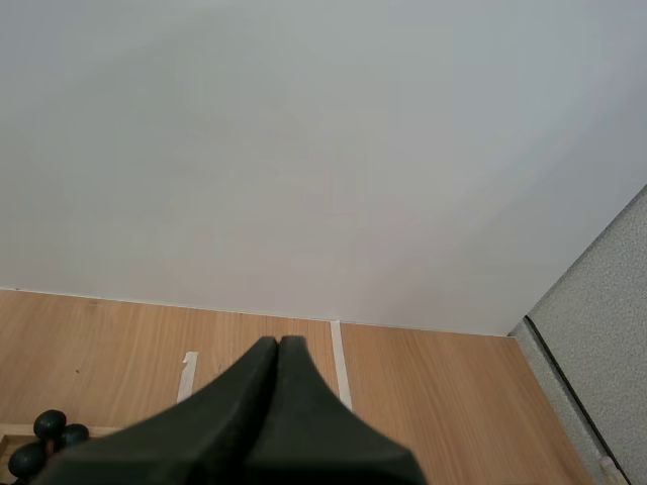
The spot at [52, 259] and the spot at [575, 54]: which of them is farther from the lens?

The spot at [52, 259]

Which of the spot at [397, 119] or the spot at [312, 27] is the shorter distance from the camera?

The spot at [312, 27]

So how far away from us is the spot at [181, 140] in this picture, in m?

0.316 m

